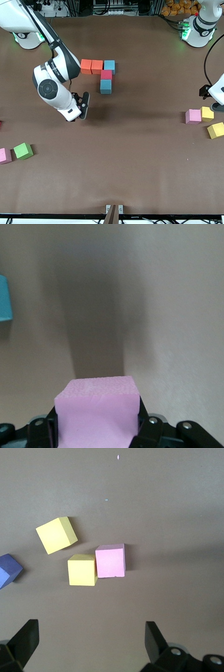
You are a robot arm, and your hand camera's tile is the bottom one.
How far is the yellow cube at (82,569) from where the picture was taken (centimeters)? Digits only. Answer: 40.1
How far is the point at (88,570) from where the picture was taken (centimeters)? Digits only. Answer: 40.1
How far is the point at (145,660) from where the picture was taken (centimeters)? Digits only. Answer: 52.7
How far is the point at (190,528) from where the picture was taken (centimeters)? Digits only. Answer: 42.0
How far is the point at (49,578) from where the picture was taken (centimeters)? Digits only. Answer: 48.3
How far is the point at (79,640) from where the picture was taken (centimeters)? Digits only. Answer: 52.9
